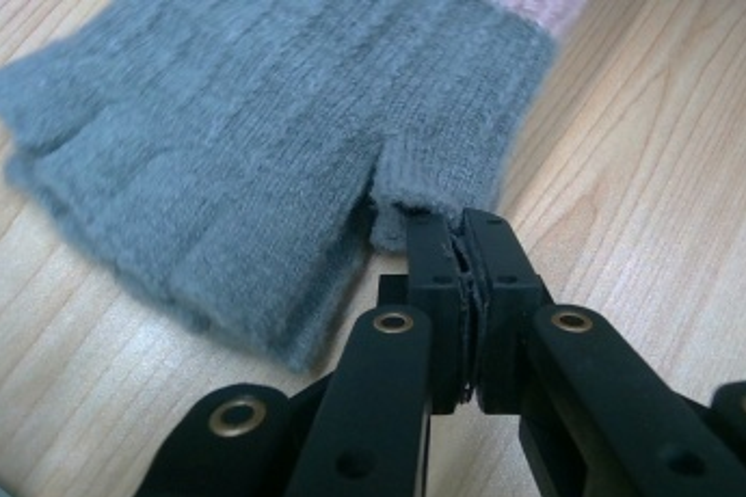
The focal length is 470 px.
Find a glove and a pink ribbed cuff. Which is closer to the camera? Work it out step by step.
Glove: at (217, 119), depth ≈ 10.6 cm
Pink ribbed cuff: at (554, 24), depth ≈ 14.8 cm
Compare the depths: 10.6 < 14.8
Closer to the camera: glove
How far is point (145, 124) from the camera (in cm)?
10.6
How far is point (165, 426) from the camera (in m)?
0.106
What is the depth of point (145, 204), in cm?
9.9
